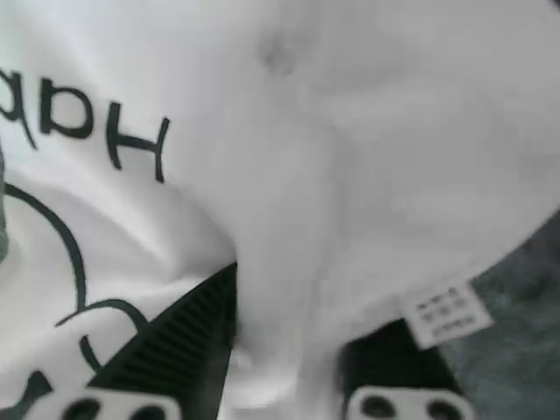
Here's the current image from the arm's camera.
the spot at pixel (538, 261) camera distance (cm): 11.6
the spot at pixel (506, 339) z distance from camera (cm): 12.5
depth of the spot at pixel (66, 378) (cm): 16.6
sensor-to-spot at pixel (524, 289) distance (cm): 11.9
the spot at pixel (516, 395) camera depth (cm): 13.1
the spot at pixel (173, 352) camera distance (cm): 11.2
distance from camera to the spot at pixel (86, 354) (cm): 16.6
